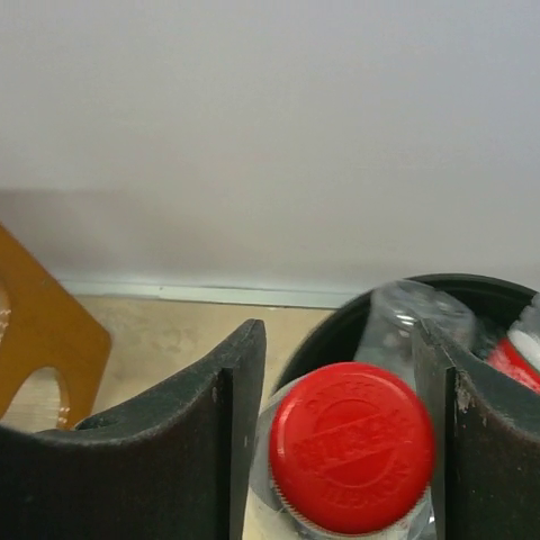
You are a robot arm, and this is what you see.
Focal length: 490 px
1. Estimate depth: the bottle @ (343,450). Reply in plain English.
It's roughly 3.6 inches from the lens.
